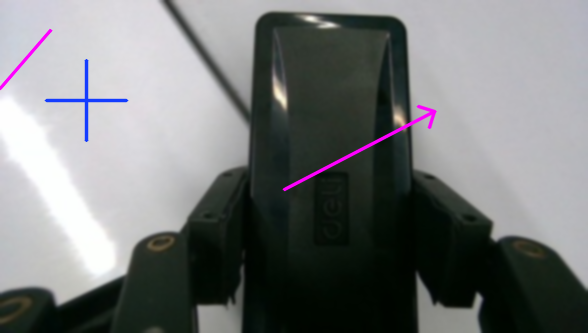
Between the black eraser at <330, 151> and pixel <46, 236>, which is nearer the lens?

The black eraser at <330, 151> is closest.

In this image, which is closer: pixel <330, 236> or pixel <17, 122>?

Pixel <330, 236> is closest.

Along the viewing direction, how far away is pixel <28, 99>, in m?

0.108 m.

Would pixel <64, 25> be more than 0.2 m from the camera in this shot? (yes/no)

no

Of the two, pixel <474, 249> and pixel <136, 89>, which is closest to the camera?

Pixel <474, 249> is in front.

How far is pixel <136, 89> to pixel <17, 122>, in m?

It comes to 0.041 m.

